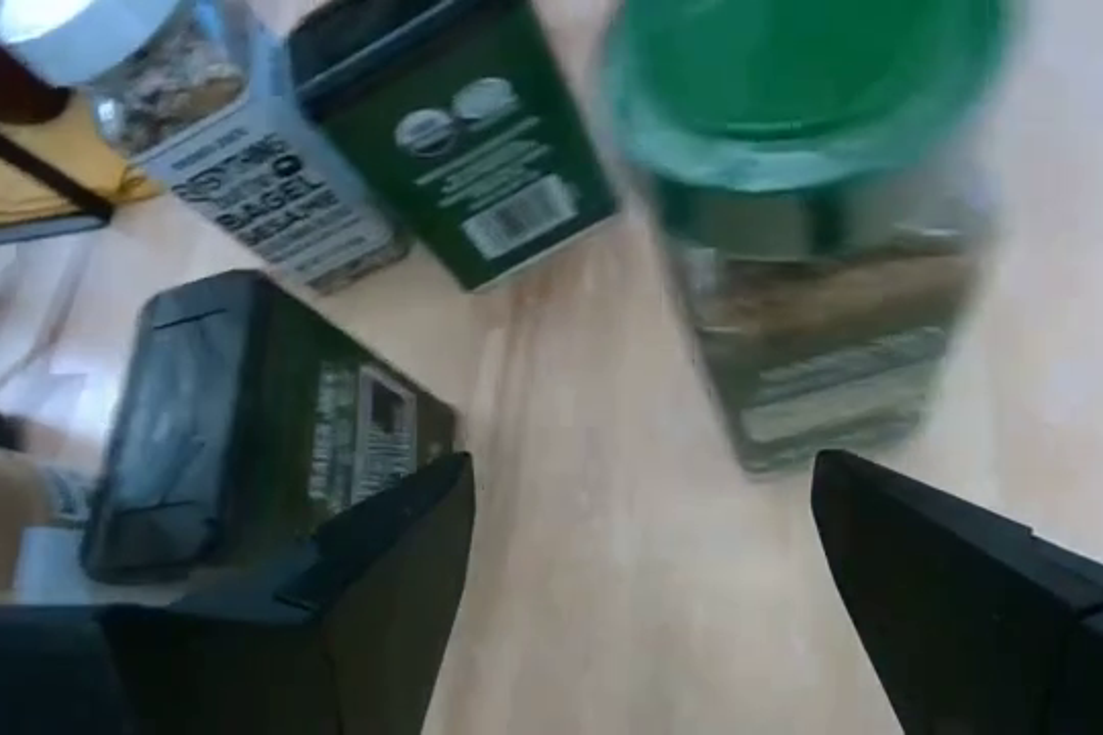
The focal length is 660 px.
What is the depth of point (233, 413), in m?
0.115
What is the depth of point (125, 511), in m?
0.112
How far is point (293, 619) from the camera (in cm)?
5.7
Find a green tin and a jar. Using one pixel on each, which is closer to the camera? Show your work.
Green tin: pixel (429, 82), depth ≈ 14.7 cm
Jar: pixel (793, 105), depth ≈ 7.4 cm
Compare the depths: 7.4 < 14.7
Closer: jar
